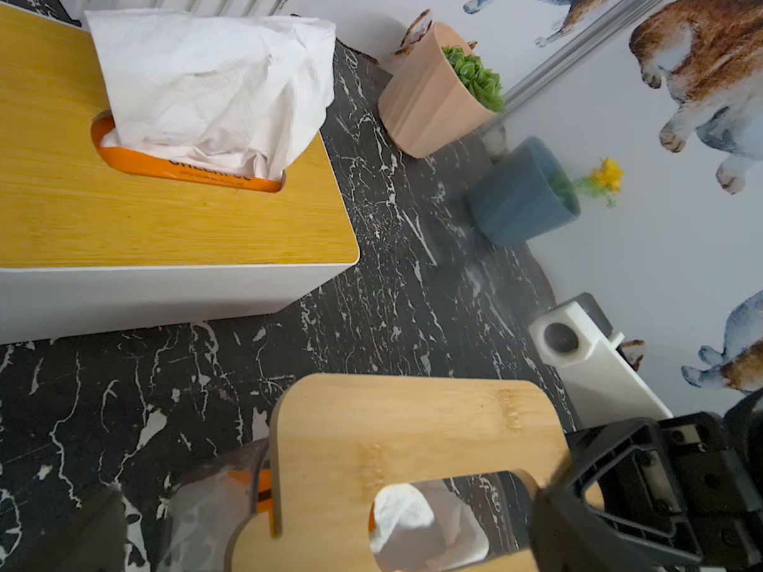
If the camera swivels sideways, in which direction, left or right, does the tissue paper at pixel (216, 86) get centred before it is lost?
left
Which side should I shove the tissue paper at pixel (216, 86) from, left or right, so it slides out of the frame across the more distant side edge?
left
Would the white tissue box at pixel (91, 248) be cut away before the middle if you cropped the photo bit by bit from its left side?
yes
